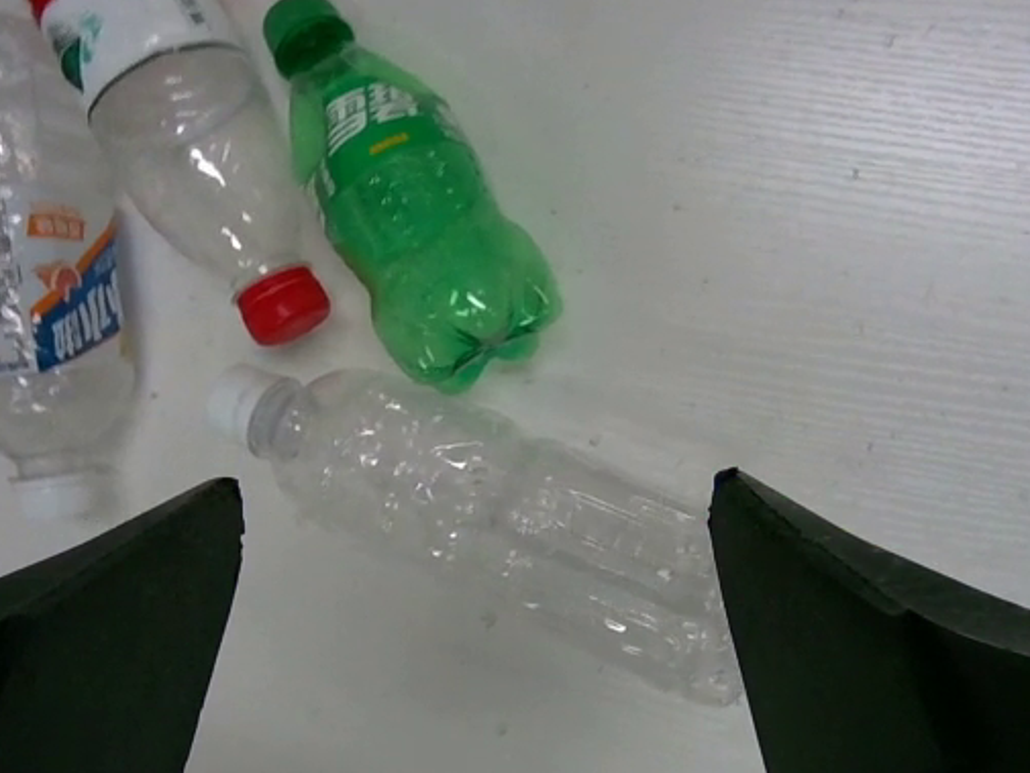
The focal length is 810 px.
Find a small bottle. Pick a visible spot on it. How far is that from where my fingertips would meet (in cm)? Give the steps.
Where the fingertips would meet: at (475, 491), depth ≈ 14.9 cm
Small bottle: at (398, 464), depth ≈ 32.5 cm
Forward = object depth - fingertip depth = 32.5 - 14.9 = 17.6 cm
Right of the fingertips ≈ -3.7 cm
Down from the fingertips ≈ 1.2 cm
Total distance = √(forward² + right² + down²) = √(17.6² + (-3.7)² + 1.2²) = 18.0 cm
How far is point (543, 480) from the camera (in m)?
0.310
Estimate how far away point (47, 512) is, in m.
0.323
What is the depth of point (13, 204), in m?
0.295
